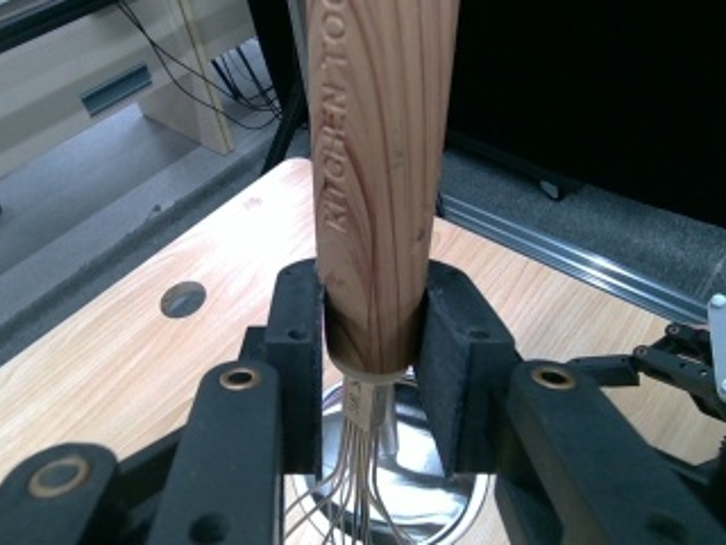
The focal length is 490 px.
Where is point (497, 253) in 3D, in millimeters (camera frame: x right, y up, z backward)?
(133, 19, -505)

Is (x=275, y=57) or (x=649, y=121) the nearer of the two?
(x=649, y=121)

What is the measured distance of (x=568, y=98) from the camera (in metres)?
1.138

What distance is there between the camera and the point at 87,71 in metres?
1.217

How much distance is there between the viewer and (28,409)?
16.68 inches

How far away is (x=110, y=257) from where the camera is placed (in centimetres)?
139.1

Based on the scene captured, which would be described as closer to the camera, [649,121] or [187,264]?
[187,264]

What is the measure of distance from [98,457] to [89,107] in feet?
4.848

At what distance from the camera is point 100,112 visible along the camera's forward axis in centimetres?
129.4

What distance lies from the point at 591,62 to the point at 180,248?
3.068 feet

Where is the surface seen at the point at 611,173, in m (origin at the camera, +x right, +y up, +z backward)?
(0.579, 0.232, -1.209)

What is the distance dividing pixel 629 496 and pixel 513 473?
2.4 centimetres

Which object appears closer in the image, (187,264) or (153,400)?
(153,400)

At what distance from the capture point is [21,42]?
32.71 inches

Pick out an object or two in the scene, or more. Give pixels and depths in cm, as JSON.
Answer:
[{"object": "whisk", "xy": [382, 191], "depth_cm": 8.0}]

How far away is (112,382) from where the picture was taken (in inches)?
17.24

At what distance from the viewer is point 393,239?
0.085m

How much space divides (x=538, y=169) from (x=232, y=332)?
109.3 centimetres
